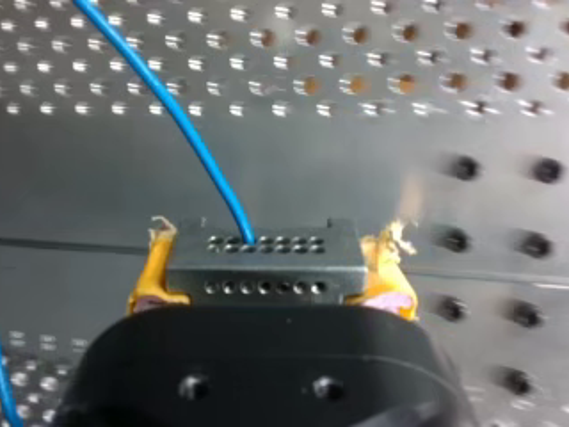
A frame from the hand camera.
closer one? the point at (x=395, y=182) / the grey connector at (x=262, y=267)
the grey connector at (x=262, y=267)
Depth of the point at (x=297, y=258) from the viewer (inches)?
about 4.5 inches
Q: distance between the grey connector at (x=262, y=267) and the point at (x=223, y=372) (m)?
about 0.039 metres
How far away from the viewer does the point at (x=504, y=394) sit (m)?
about 0.235 metres
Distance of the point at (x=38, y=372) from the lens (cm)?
about 29.2 centimetres
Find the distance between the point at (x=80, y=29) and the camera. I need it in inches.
about 9.9 inches
